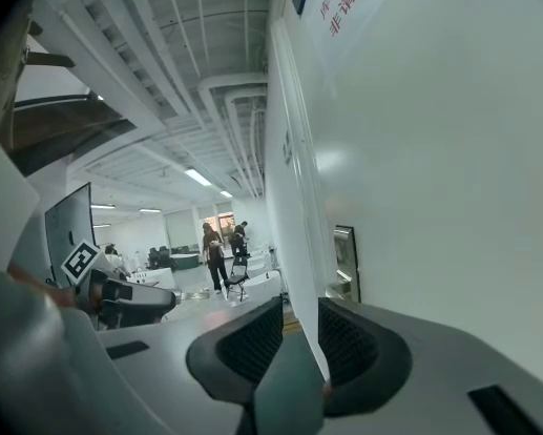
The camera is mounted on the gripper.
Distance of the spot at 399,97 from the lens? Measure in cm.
roughly 10.8 centimetres
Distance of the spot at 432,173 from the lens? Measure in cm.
roughly 9.7 centimetres
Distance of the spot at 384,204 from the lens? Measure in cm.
roughly 17.1 centimetres
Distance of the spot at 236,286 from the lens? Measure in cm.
roughly 349.3 centimetres
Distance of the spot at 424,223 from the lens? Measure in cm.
roughly 11.3 centimetres
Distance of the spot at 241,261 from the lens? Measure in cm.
roughly 335.4 centimetres
